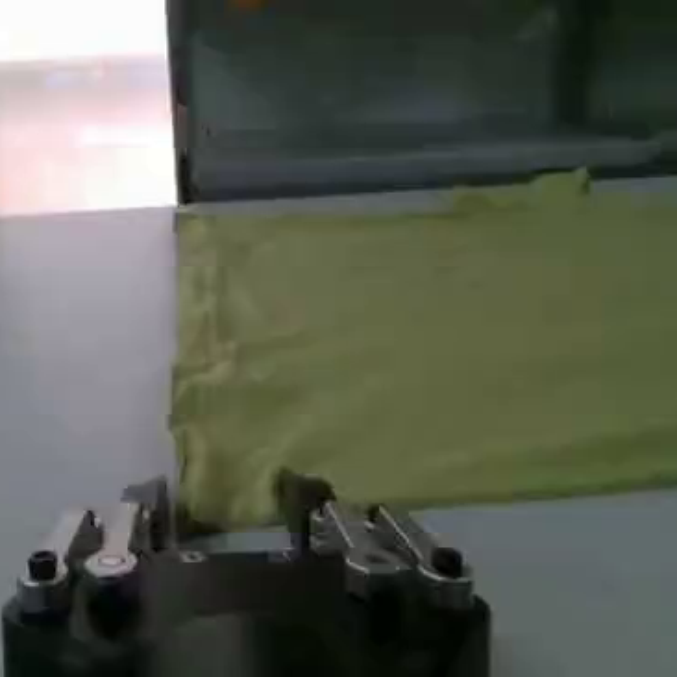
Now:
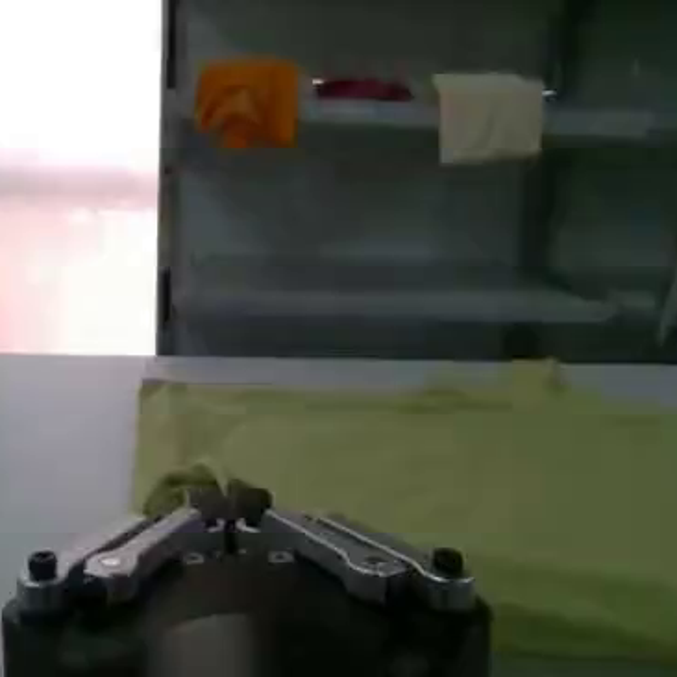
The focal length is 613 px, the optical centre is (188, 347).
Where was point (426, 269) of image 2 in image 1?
[454, 128]
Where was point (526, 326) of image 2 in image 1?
hidden
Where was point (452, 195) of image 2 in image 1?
[480, 45]
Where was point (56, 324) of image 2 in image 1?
hidden
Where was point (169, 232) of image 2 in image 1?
[183, 113]
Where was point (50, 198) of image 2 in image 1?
[60, 92]
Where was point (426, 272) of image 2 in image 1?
[454, 131]
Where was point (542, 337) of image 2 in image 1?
hidden
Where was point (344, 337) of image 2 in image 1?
hidden
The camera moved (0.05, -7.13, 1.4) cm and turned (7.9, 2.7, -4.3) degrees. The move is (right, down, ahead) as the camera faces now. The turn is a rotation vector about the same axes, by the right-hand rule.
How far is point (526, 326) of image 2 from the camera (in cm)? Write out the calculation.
Match in image 1: hidden, so can't triangulate
Depth ≈ 155.6 cm
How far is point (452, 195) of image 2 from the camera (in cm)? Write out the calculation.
Match in image 1: (480, 45)
Lens distortion: small
Without the rotation = (480, 45) rotated by (-7.9, -2.7, 4.3) degrees = (448, 168)
Shift in y = 168 − 195 = -27 px
Pixels from centre = 168 − 347 = -179 px
Depth = (focal length × move down − pixels from centre × move ahead) ÷ shift = (613 × (-7.13) − (-179) × 1.4) ÷ (-27) = (-4370.69 − (-250.6)) ÷ (-27) = -4120.09 ÷ (-27) = 152.6 cm
